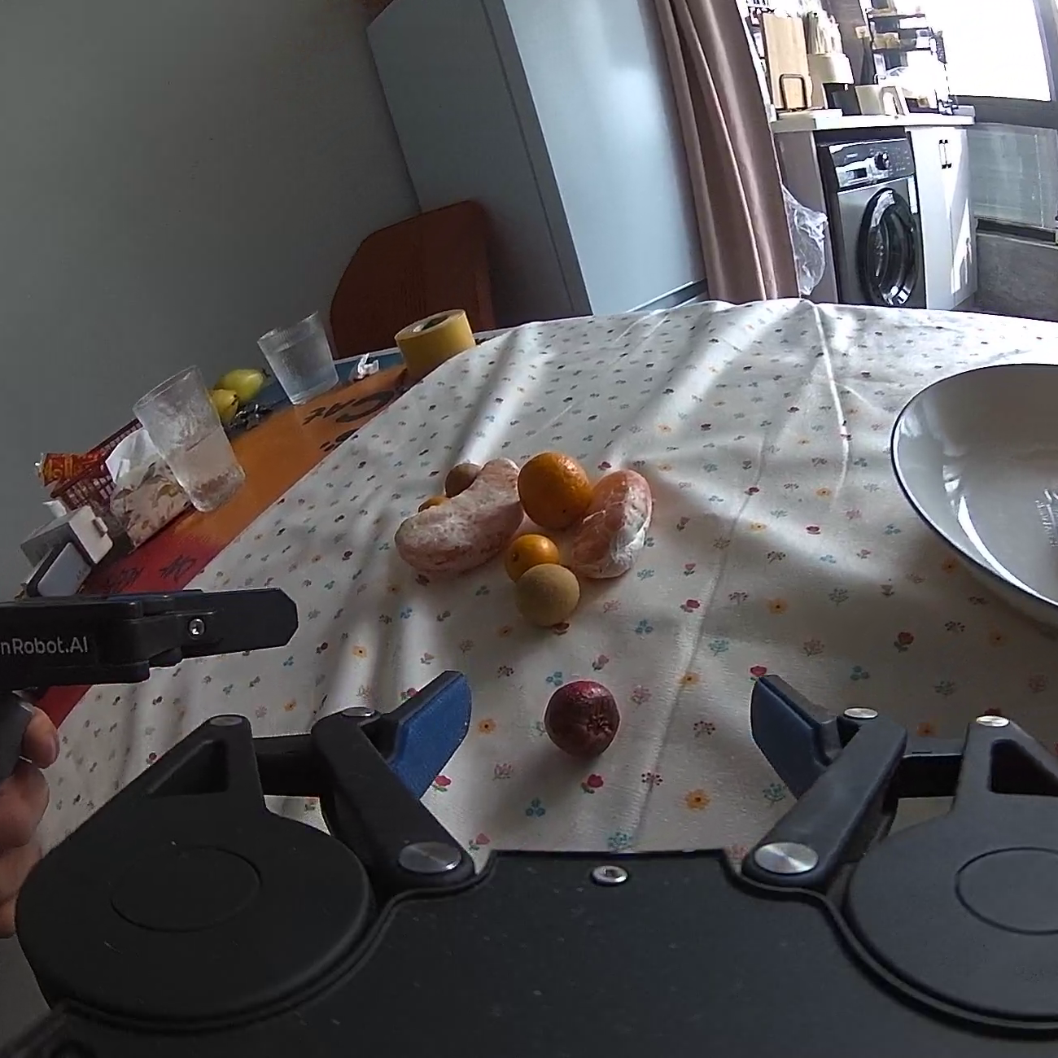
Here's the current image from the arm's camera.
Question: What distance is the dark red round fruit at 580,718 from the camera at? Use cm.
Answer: 19.7 cm.

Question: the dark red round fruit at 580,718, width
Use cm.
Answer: Somewhere near 2.5 cm.

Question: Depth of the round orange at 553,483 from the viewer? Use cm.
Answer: It's roughly 29.8 cm from the lens.

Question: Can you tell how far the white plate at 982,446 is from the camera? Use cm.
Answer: It's about 26.6 cm away.

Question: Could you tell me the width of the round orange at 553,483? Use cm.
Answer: Around 3.6 cm, I'd say.

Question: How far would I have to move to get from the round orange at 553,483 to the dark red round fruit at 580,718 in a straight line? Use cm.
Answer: About 13.4 cm.

